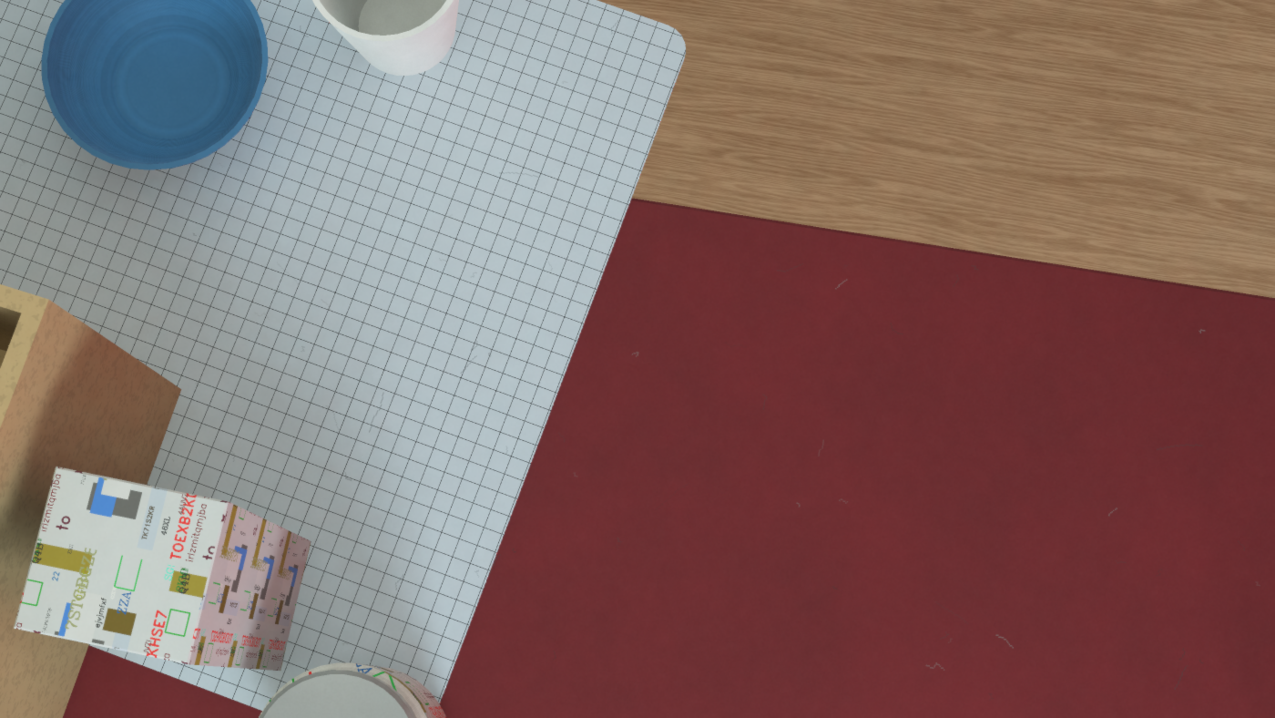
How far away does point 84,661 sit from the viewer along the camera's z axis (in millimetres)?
929

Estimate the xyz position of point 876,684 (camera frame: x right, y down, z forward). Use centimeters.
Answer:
(12.1, 16.5, 92.8)

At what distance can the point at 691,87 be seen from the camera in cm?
197.0

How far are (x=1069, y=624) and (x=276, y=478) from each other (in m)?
0.414

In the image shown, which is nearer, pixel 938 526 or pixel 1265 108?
pixel 938 526

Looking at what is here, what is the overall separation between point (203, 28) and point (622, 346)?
28.4cm

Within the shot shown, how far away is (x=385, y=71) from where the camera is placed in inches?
38.58

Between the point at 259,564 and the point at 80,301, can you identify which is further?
the point at 80,301

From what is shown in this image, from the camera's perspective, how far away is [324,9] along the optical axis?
2.958 feet

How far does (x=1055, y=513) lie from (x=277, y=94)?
0.467m

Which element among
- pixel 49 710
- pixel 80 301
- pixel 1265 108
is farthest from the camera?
pixel 1265 108

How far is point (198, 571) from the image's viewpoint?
0.740 meters

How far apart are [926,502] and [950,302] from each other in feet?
0.351

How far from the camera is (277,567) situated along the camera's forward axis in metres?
0.868

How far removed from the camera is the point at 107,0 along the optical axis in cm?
96.6

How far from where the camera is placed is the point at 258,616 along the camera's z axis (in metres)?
0.847

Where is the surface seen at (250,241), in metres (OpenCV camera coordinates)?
(-0.205, -0.062, 0.967)

